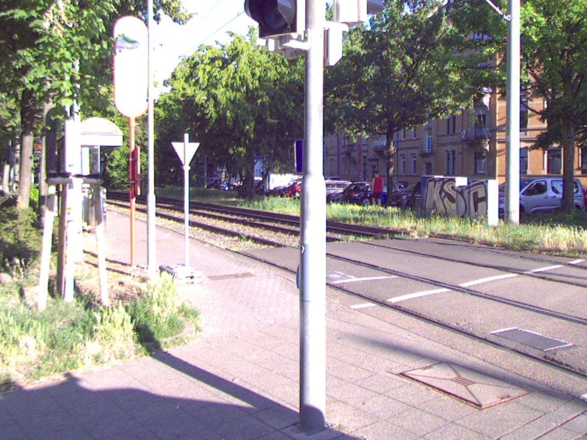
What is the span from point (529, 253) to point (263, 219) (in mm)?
12137

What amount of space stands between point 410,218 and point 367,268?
6942 mm

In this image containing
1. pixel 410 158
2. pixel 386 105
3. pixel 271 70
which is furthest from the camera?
pixel 410 158

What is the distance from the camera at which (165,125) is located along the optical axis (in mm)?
58312

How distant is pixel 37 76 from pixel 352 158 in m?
67.8

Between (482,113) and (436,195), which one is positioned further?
(482,113)

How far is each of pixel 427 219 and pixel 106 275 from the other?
10.8 m

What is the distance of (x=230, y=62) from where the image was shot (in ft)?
96.8

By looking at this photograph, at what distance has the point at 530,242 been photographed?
1172 centimetres

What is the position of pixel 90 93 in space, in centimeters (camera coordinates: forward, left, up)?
(581, 211, 127)

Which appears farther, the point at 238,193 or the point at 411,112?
the point at 238,193

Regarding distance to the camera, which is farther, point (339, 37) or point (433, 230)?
point (433, 230)

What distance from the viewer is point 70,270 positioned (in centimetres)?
740

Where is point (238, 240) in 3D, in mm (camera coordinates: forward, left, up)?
(14904, 1440, -497)

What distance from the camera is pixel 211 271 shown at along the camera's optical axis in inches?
334

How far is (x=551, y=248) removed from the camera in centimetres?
1123

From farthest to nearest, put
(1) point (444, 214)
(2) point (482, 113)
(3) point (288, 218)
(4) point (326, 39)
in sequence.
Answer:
(2) point (482, 113) → (3) point (288, 218) → (1) point (444, 214) → (4) point (326, 39)

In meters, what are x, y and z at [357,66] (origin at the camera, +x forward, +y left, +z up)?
(29.81, -3.46, 7.90)

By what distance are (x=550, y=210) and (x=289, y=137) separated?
19427mm

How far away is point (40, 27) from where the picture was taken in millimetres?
5279

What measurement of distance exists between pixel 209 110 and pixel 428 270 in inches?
910

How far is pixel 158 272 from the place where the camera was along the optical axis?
8.34 m

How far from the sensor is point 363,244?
12.1m
